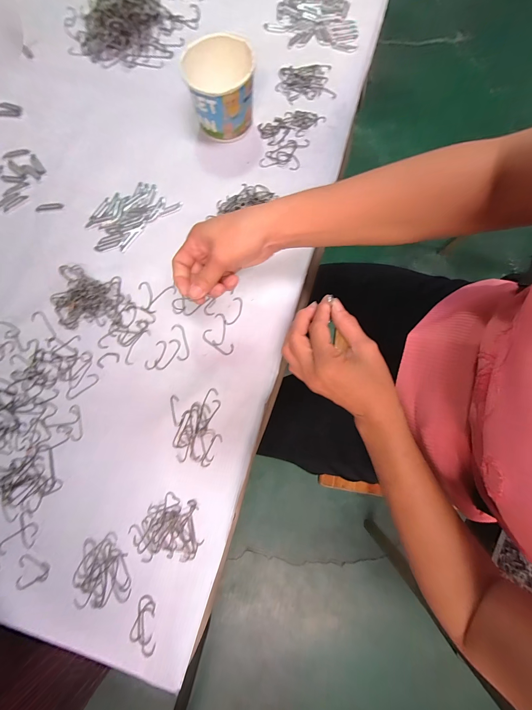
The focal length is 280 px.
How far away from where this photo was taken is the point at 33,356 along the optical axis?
0.359m

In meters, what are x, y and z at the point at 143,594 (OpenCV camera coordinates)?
(-0.135, 0.265, 0.307)

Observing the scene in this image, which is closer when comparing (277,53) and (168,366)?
(168,366)

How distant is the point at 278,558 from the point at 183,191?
3.677 feet

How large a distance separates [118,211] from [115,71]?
9.69 inches

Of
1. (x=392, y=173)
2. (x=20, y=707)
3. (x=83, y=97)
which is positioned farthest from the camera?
(x=83, y=97)

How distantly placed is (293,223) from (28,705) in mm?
586

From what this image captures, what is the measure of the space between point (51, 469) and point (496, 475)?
17.35 inches

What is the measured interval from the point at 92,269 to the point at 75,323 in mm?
78

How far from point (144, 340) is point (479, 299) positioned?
40.8 centimetres

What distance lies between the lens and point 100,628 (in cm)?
29.8

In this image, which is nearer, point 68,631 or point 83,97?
point 68,631

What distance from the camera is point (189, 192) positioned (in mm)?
398

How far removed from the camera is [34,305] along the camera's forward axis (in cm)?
37.3

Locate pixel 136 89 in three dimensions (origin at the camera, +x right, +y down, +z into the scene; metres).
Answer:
(-0.199, -0.407, 0.427)

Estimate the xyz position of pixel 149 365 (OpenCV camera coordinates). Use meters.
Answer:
(-0.150, 0.014, 0.356)

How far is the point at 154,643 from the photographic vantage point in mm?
298

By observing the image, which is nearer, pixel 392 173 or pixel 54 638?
pixel 392 173

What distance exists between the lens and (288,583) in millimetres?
939

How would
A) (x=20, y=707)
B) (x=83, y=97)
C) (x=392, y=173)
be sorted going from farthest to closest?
1. (x=83, y=97)
2. (x=20, y=707)
3. (x=392, y=173)

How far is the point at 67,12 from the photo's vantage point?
460mm

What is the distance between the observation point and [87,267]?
384 millimetres

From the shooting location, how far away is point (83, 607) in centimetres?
30.4
